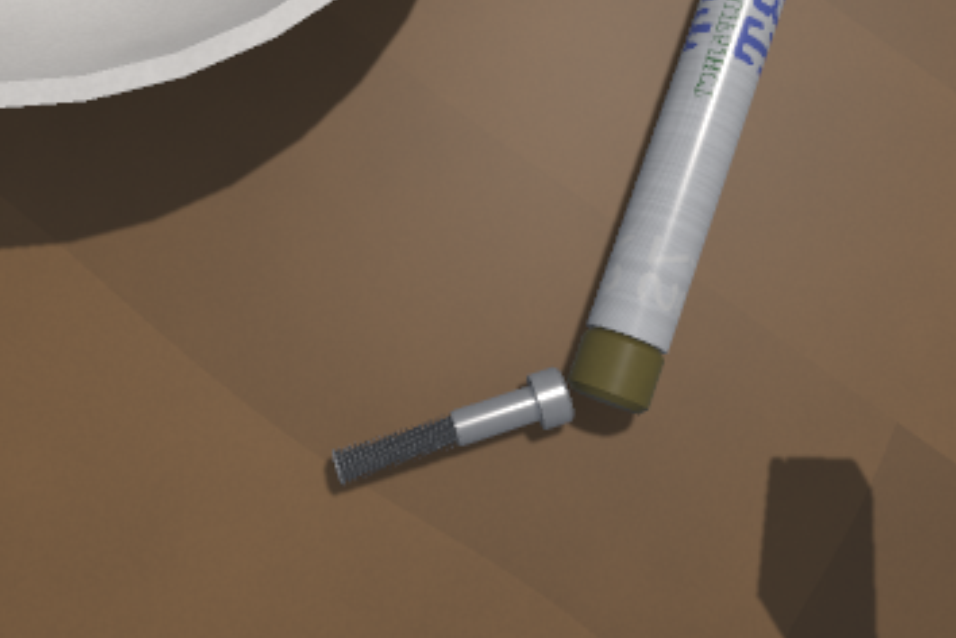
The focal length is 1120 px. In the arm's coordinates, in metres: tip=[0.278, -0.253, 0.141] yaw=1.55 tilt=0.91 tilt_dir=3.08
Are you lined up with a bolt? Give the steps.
Bolt: pixel (465, 425)
Going straight down, the gripper lands at: (456, 332)
Error right in the picture: about 0.001 m
Error up in the picture: about -0.013 m
Picture right, in the arm's axes = (cos(yaw), sin(yaw)) = (cos(1.55), sin(1.55)) = (0.021, 1.000)
Picture up, in the arm's axes = (-sin(yaw), cos(yaw)) = (-1.000, 0.021)
Move = error right * picture right + error up * picture up = 0.001 * (0.021, 1.000) + (-0.013) * (-1.000, 0.021) = (0.013, 0.001) m
Goal = tip + move = (0.278, -0.253) + (0.013, 0.001) = (0.291, -0.252) m
Length of the move = sqrt(0.013^2 + 0.001^2) = 0.013 m
Lined up (within 0.02 m)? 0.013 < 0.02, so yes
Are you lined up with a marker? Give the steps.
Marker: pixel (689, 155)
Going straight down, the gripper lands at: (456, 332)
Error right in the picture: about 0.031 m
Error up in the picture: about 0.025 m
Picture right, in the arm's axes = (cos(yaw), sin(yaw)) = (cos(1.55), sin(1.55)) = (0.021, 1.000)
Picture up, in the arm's axes = (-sin(yaw), cos(yaw)) = (-1.000, 0.021)
Move = error right * picture right + error up * picture up = 0.031 * (0.021, 1.000) + 0.025 * (-1.000, 0.021) = (-0.024, 0.032) m
Goal = tip + move = (0.278, -0.253) + (-0.024, 0.032) = (0.254, -0.221) m
Length of the move = sqrt((-0.024)^2 + 0.032^2) = 0.040 m
Lined up (within 0.02 m)? 0.040 >= 0.02, so no
